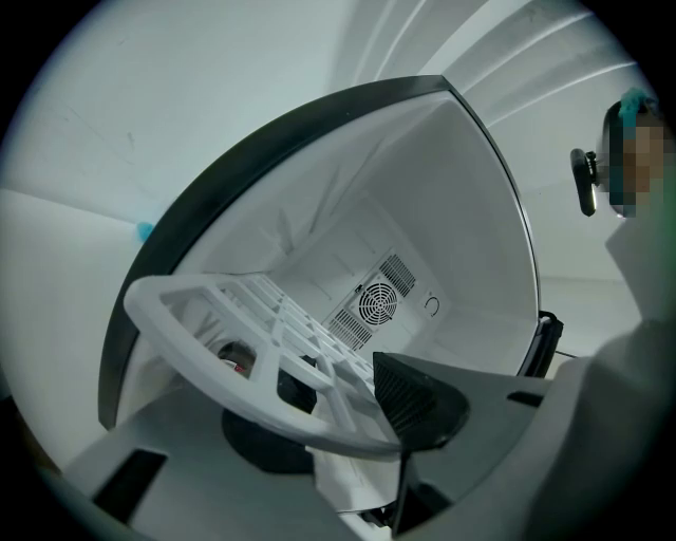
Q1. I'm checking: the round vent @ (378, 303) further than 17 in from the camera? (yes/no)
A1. no

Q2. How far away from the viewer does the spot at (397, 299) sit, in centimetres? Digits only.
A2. 30.0

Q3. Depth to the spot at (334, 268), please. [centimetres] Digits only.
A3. 26.3

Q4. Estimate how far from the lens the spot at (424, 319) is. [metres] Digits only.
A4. 0.327

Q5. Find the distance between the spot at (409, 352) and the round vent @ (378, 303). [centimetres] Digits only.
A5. 15.5

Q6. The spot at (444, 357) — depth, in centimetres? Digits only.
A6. 27.0

